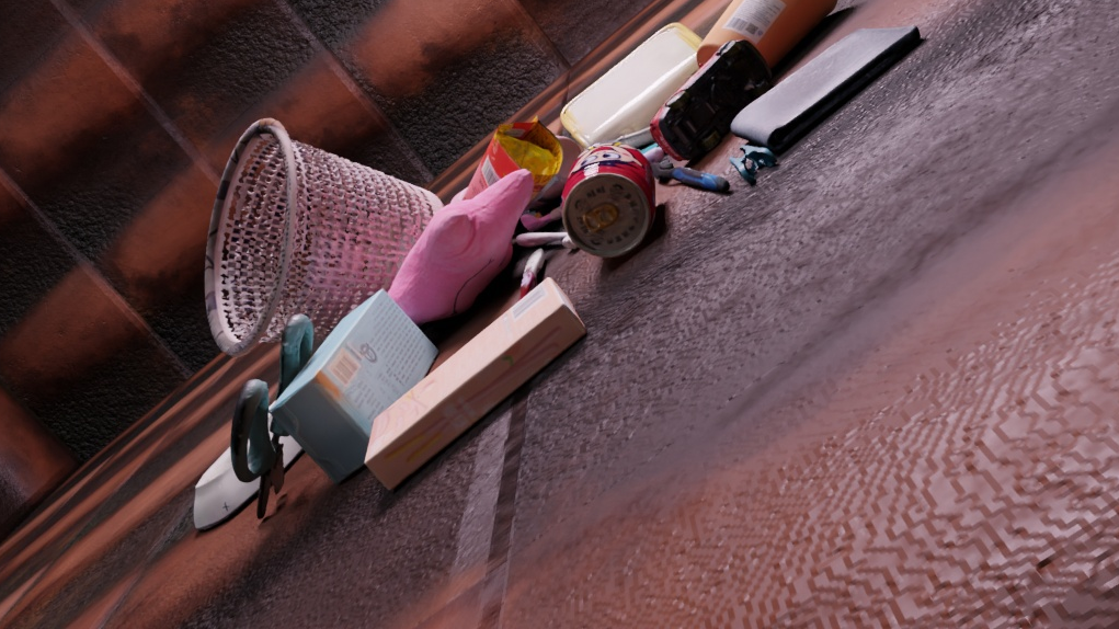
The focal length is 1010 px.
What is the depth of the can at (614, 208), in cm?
71.9
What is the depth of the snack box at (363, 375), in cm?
78.1
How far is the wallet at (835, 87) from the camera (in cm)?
68.0
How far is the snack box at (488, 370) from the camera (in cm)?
64.7
